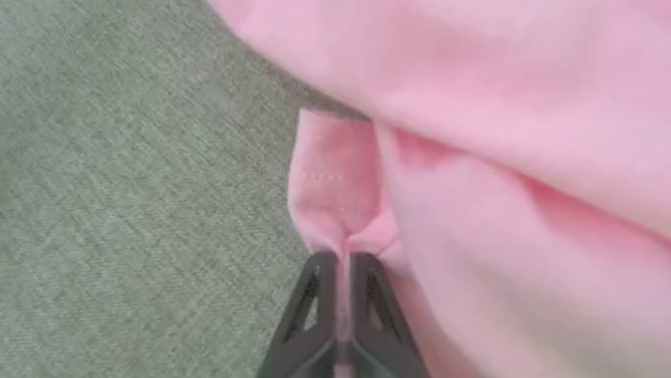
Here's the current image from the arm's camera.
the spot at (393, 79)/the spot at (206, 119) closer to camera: the spot at (393, 79)
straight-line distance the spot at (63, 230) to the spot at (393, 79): 9 cm
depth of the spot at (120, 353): 11 cm
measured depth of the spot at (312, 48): 11 cm
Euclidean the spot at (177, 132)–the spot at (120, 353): 6 cm
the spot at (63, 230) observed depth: 13 cm
